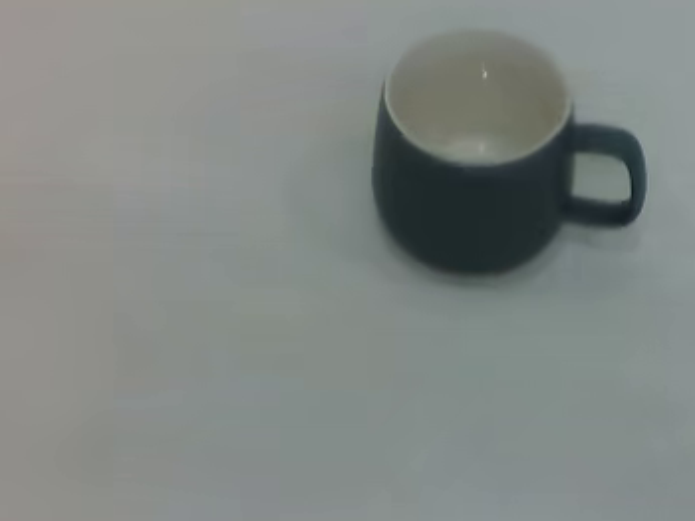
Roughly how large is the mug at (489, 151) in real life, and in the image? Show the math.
Real size ~ 12.4 cm
Opposite edges: (374, 151), (642, 151)
Apparent size = 642 - 374 = 268 px
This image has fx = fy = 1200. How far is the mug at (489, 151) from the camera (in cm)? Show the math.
Distance = focal length * real size / apparent size = 1200 * 12.4 / 268 = 55.5 cm
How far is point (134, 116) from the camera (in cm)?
60.5
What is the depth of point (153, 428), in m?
0.52
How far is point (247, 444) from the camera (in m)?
0.52
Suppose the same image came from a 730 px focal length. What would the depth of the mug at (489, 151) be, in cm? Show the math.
Distance = focal length * real size / apparent size = 730 * 12.4 / 268 = 33.8 cm
